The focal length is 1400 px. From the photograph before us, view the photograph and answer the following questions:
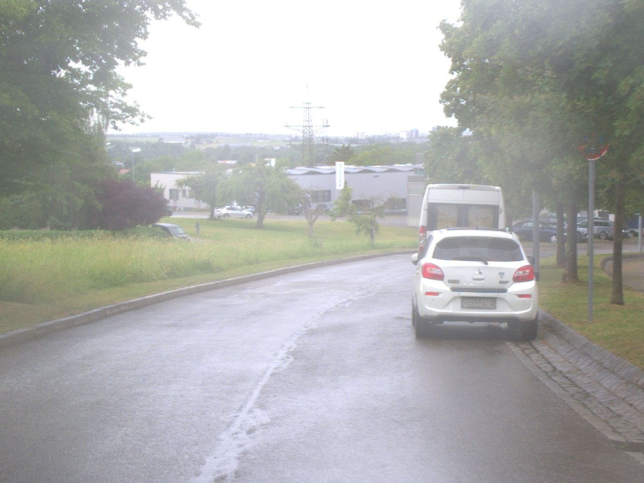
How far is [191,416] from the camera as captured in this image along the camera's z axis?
11036 millimetres

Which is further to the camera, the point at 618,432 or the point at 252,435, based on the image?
the point at 618,432

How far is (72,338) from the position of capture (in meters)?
18.1

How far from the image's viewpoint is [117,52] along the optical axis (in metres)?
21.0

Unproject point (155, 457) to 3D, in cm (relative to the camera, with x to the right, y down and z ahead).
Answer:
(-110, 142, 922)

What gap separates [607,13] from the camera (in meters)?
11.8

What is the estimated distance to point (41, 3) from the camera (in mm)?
16255

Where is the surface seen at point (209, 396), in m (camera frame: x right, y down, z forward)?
(-0.99, 1.35, 12.22)

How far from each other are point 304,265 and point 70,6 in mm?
24936

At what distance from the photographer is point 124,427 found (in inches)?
413

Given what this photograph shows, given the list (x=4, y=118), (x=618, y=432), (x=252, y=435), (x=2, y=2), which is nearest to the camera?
(x=252, y=435)

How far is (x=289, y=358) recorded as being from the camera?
52.4 ft

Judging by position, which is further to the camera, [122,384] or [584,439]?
[122,384]

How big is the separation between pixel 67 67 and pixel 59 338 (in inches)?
197

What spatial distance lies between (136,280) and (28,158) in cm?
766

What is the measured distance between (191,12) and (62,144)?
274 cm

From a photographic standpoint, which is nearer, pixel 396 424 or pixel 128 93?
pixel 396 424

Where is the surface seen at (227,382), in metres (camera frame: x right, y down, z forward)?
(-0.91, 1.35, 13.36)

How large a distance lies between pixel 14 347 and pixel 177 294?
10899 millimetres

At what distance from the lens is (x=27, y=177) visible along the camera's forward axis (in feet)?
67.6

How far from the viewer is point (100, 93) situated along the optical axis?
19.7 metres

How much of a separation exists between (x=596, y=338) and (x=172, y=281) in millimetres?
15741

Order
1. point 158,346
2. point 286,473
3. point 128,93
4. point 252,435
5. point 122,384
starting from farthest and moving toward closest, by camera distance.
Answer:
point 128,93
point 158,346
point 122,384
point 252,435
point 286,473
